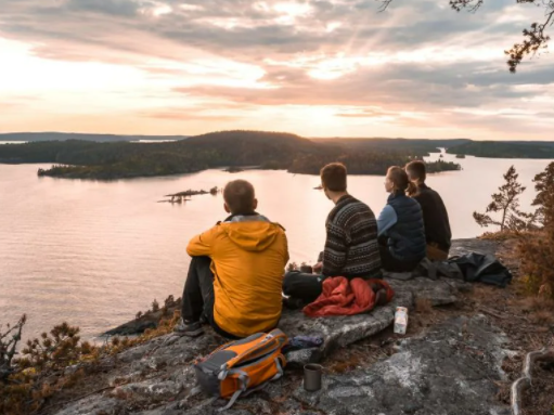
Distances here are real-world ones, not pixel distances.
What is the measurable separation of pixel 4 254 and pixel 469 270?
106 ft

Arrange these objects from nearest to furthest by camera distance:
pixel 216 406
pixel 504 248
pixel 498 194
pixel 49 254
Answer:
pixel 216 406
pixel 504 248
pixel 498 194
pixel 49 254

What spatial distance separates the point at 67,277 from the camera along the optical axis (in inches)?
1064

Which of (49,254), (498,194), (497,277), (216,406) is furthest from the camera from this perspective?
(49,254)

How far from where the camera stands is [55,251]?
33052 mm

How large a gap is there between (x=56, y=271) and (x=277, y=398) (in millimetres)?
26876

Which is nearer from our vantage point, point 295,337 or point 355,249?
point 295,337

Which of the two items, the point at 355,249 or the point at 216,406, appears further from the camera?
the point at 355,249

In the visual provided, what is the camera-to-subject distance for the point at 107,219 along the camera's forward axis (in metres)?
45.8

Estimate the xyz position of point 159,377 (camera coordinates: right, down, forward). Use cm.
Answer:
(-110, 156, 511)

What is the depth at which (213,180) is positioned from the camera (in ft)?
266

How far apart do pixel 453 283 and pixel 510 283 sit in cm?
113

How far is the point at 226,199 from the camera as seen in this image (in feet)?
17.6

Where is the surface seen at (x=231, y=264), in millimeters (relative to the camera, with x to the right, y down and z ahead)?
(-442, 520, 5269)

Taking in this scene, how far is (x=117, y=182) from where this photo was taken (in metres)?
82.0

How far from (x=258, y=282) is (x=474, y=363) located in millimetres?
2418

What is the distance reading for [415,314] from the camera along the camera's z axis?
622 cm

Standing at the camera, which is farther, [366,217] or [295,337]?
[366,217]

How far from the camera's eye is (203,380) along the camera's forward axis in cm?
451

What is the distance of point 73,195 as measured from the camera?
66080 millimetres

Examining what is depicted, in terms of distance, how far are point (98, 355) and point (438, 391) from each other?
3971 millimetres

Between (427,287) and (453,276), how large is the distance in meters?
1.07

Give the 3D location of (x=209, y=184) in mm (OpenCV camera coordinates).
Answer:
(-10170, -4994, 75494)
